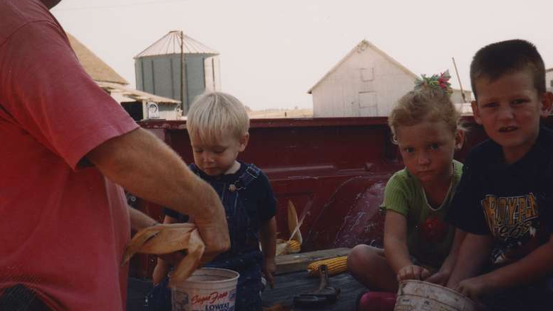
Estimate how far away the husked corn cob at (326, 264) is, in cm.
380.9
